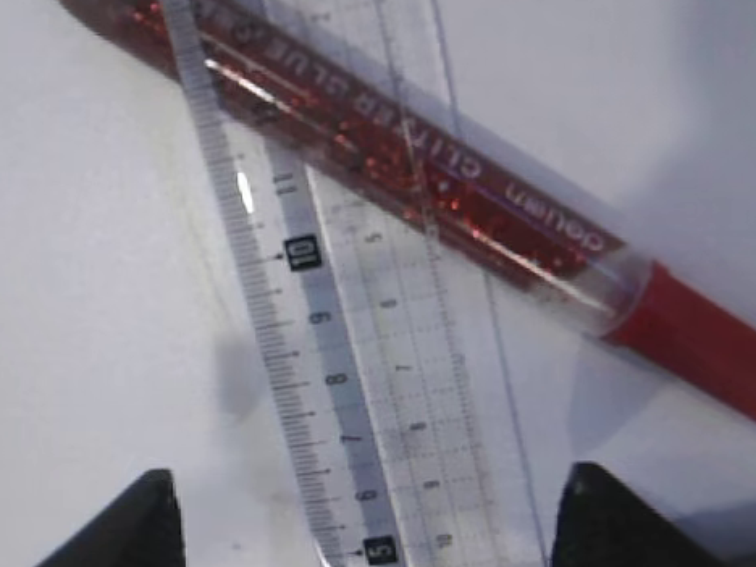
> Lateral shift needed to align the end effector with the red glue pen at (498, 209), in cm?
1.9cm to the right
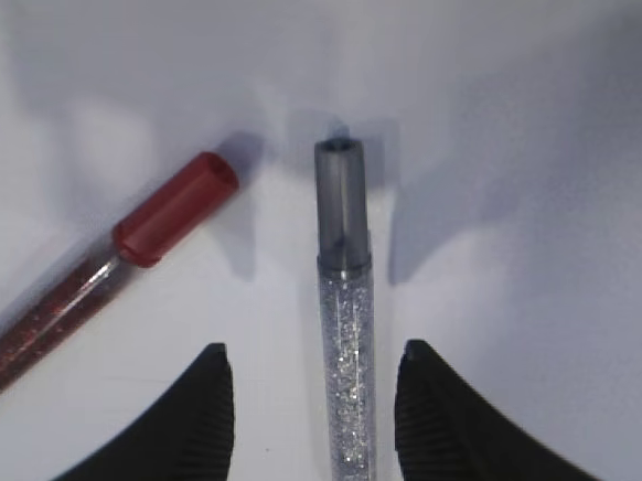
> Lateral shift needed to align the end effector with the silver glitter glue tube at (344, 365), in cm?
0.9cm to the right
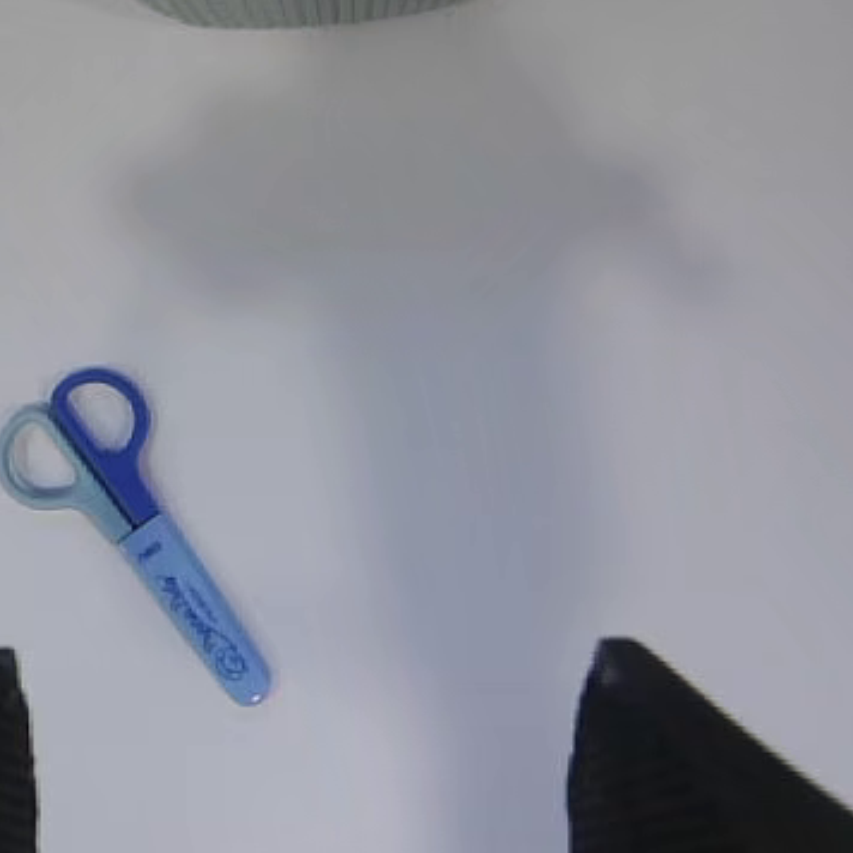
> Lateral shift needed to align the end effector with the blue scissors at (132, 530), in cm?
4.9cm to the left
